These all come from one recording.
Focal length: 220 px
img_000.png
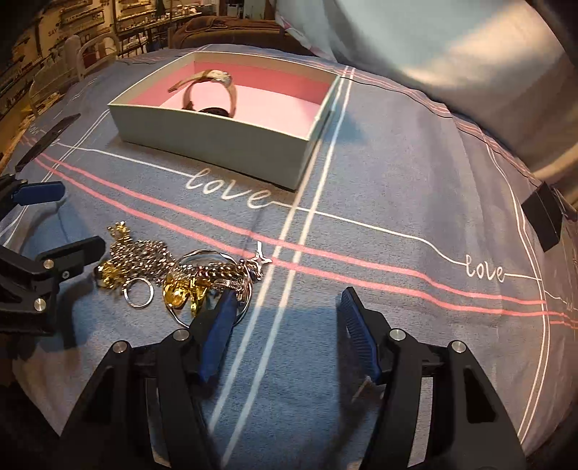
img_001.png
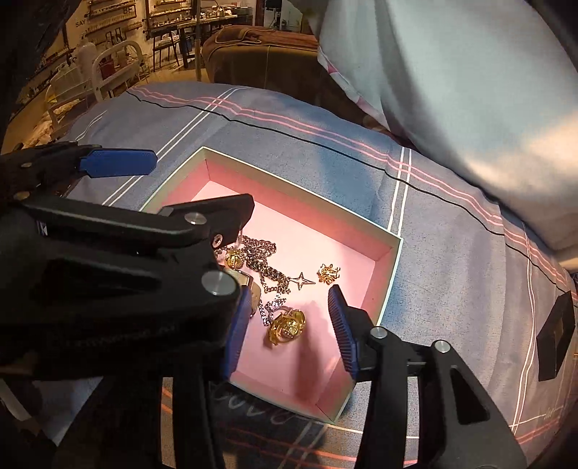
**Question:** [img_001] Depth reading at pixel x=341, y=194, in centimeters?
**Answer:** 23.9 centimeters.

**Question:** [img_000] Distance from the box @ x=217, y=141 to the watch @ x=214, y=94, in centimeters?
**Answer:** 13.9 centimeters.

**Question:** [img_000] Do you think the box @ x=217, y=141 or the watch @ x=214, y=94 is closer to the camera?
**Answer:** The box.

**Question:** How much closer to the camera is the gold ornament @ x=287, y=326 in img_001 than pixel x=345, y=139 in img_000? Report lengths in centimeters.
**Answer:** 5.6 centimeters.

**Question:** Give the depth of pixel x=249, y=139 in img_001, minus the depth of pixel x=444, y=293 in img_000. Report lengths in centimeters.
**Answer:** 13.8 centimeters.

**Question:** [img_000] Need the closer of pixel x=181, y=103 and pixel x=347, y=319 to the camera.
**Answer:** Pixel x=347, y=319.

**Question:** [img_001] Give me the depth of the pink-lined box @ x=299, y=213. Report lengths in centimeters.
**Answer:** 20.5 centimeters.

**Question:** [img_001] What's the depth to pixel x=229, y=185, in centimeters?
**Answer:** 22.2 centimeters.

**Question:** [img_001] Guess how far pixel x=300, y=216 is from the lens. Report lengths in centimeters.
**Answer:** 20.8 centimeters.

